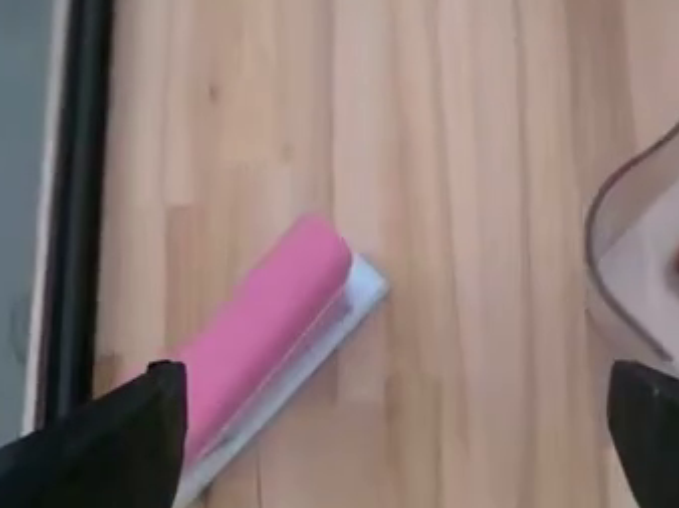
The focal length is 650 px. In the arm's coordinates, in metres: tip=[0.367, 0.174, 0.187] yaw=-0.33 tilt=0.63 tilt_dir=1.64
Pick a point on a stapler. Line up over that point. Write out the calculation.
Stapler: pixel (272, 350)
Where the gripper would land: (489, 420)
Offset right in the image: about -0.075 m
Offset up in the image: about 0.025 m
Image right, in the arm's axes = (cos(yaw), sin(yaw)) = (cos(-0.33), sin(-0.33)) = (0.946, -0.324)
Image up, in the arm's axes = (-sin(yaw), cos(yaw)) = (0.324, 0.946)
Move = offset right * image right + offset up * image up = -0.075 * (0.946, -0.324) + 0.025 * (0.324, 0.946) = (-0.063, 0.048) m
Target = tip + move = (0.367, 0.174) + (-0.063, 0.048) = (0.304, 0.222) m
Distance to move = sqrt((-0.063)^2 + 0.048^2) = 0.079 m
Lined up before moving (within 0.02 m)? 0.079 >= 0.02, so no
